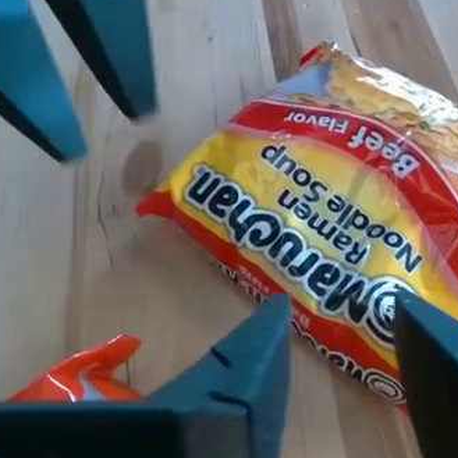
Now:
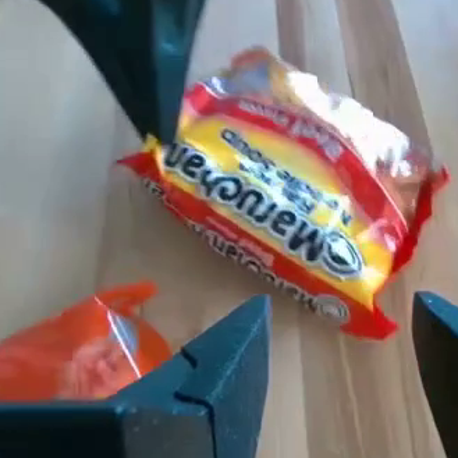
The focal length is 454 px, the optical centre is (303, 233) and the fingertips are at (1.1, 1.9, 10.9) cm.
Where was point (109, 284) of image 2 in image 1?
[84, 348]
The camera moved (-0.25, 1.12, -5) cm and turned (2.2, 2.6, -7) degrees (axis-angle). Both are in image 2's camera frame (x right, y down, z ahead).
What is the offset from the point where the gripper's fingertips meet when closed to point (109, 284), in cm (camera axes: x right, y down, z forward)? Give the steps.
In image 1: (84, 348)
Lens distortion: small
Without the rotation = (84, 348) rotated by (-2.2, -2.6, 7) degrees = (42, 340)
Parallax in x = 42 - 109 = -67 px
Pixels from centre = 42 - 303 = -261 px
Depth = (focal length × move right - pixels from centre × move ahead) / parallax = (454 × (-0.25) - (-261) × (-5)) / (-67) = (-113.5 - 1305) / (-67) = -1418.5 / (-67) = 21.2 cm
Right of the camera = (x - centre x) × depth / focal length = (109 - 303) × 21.2 / 454 = -9.1 cm
Down from the camera = (y - centre y) × depth / focal length = (284 - 233) × 21.2 / 454 = 2.4 cm
From the fingertips = (right, down, depth) - fingertips = (-9.1, 2.4, 21.2) - (1.1, 1.9, 10.9) = (-10.2, 0.5, 10.3) cm
Between the fingers? no
